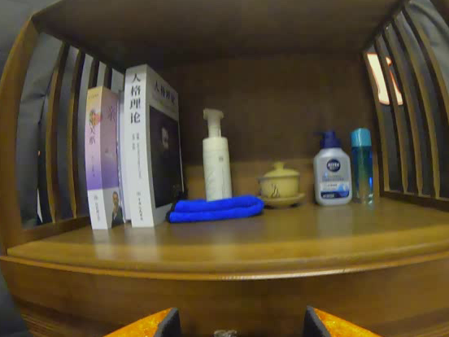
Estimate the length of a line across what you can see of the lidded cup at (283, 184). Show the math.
Physical size ≈ 6.5 cm
Endpoints: (260, 187), (299, 182)
Apparent size = √((299 - 260)² + (187 - 182)²) = 39 px
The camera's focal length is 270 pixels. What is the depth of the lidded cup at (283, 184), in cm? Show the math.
Depth = focal length · physical size / apparent size = 270 · 6.5 / 39 = 45.0 cm
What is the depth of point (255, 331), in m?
0.18
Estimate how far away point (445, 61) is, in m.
0.79
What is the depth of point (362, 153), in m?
0.40
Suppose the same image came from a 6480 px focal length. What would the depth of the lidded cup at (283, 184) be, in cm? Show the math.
Depth = focal length · physical size / apparent size = 6480 · 6.5 / 39 = 1080.0 cm
